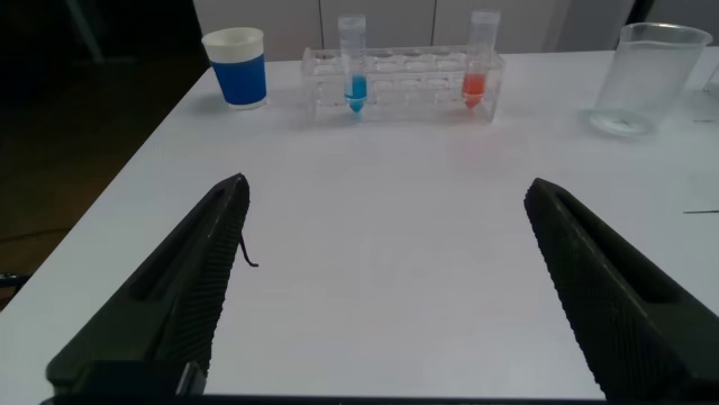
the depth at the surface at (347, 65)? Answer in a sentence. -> The distance from the camera to the surface at (347, 65) comes out to 0.426 m.
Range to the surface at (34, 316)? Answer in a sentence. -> The distance between the lens and the surface at (34, 316) is 0.264 m.
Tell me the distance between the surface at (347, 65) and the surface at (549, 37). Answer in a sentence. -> The segment joining the surface at (347, 65) and the surface at (549, 37) has a length of 0.899 m.
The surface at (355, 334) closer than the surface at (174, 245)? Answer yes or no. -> No
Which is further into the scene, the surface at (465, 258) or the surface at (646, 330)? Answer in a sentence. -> Between the surface at (465, 258) and the surface at (646, 330), the greater distance from the camera belongs to the surface at (465, 258).
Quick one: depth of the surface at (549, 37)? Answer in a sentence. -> The camera sees the surface at (549, 37) at a depth of 1.041 m.
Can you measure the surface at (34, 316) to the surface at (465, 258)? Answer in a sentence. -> In the real scene, the surface at (34, 316) and the surface at (465, 258) are separated by 0.328 m, point to point.
